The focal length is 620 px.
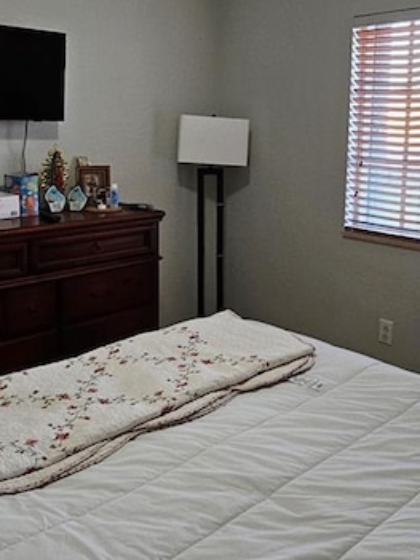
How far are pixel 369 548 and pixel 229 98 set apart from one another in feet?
10.1

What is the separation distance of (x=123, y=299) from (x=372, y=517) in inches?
81.9

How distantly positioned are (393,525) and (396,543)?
6 centimetres

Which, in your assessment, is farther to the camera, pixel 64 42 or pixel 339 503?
pixel 64 42

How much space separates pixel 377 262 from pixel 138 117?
5.32ft

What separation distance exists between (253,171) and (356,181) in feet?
2.48

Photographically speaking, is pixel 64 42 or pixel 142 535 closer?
pixel 142 535

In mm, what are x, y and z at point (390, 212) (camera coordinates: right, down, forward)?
(948, -362, 3148)

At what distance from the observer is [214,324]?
2.41m

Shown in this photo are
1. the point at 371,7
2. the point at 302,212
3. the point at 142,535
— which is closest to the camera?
the point at 142,535

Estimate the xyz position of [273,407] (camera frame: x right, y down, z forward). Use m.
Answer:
(0.19, 0.36, 1.86)

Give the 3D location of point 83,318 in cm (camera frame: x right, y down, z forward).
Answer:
(-61, 17, 310)

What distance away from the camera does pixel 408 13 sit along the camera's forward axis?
111 inches

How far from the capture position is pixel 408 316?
312 centimetres

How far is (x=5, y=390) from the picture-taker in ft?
6.16

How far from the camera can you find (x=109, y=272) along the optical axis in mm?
3159

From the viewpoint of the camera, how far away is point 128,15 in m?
3.41

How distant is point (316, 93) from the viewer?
3.34 meters

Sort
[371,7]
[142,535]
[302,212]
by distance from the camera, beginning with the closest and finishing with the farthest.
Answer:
[142,535], [371,7], [302,212]

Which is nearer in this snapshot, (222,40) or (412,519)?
(412,519)

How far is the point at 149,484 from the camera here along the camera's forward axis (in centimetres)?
148

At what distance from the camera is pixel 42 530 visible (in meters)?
1.33

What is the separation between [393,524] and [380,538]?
2.4 inches
